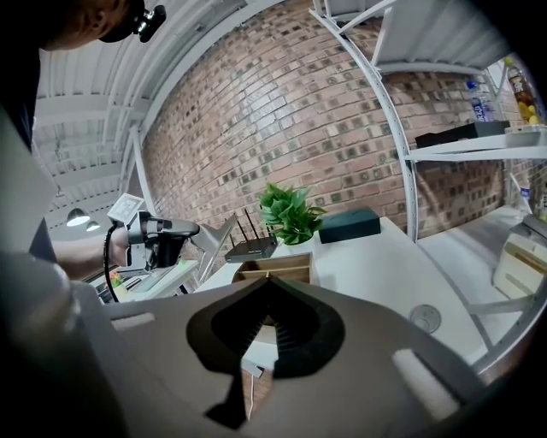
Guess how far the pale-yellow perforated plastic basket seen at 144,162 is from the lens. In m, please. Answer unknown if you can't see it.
unknown
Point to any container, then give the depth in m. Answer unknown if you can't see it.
276,270, 0.260 m
